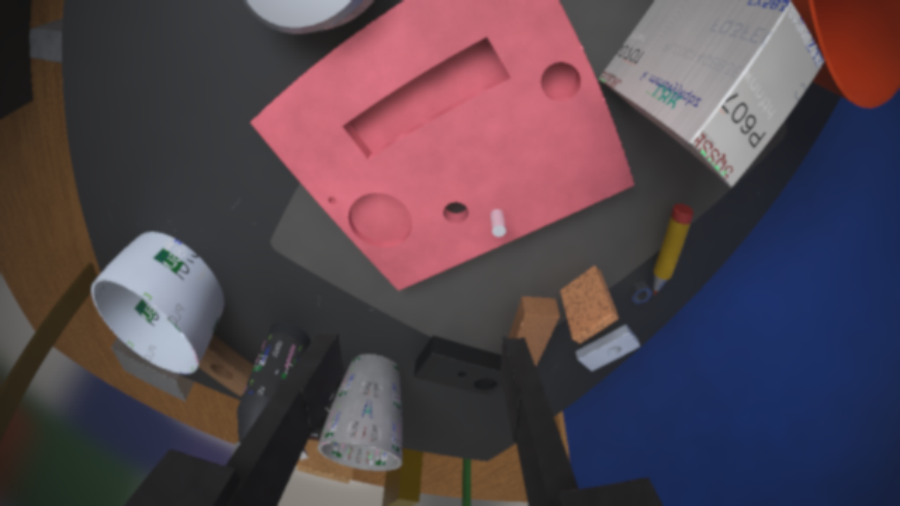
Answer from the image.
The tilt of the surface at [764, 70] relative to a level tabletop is 0 degrees.
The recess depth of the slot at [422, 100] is 1.2 cm.
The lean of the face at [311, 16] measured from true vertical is 89 degrees.
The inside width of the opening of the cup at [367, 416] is 8.0 cm.
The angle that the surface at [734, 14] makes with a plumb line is 0 degrees.
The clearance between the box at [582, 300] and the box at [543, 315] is 0.9 cm.
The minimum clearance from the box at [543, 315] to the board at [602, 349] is 5.1 cm.
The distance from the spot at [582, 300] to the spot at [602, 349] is 10.8 cm.
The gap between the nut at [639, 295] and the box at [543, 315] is 7.4 cm.
